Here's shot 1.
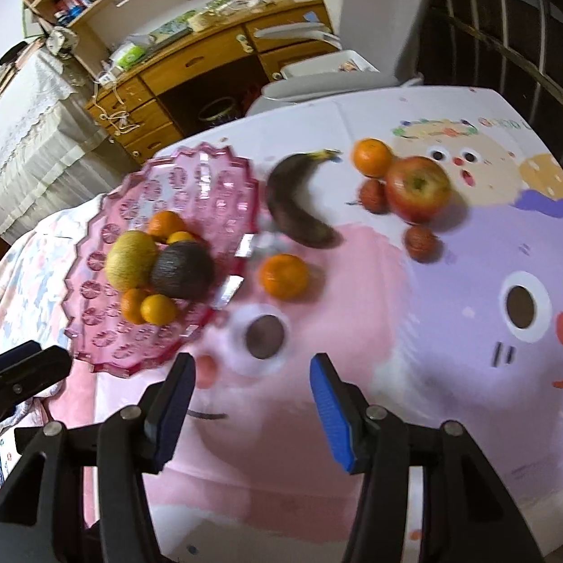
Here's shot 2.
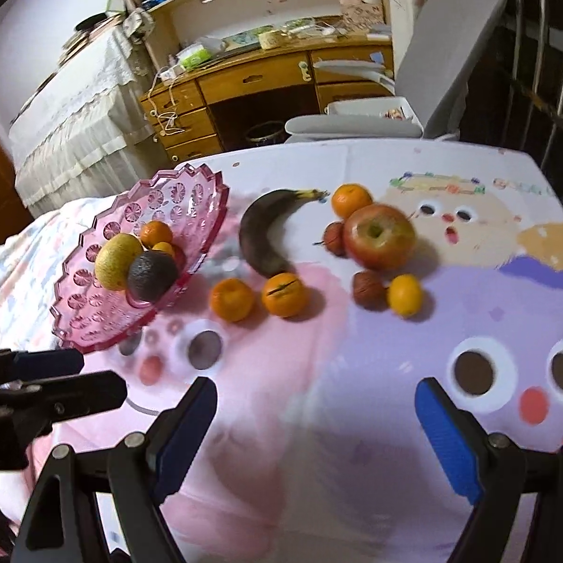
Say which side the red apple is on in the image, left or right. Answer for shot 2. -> right
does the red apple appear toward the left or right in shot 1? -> right
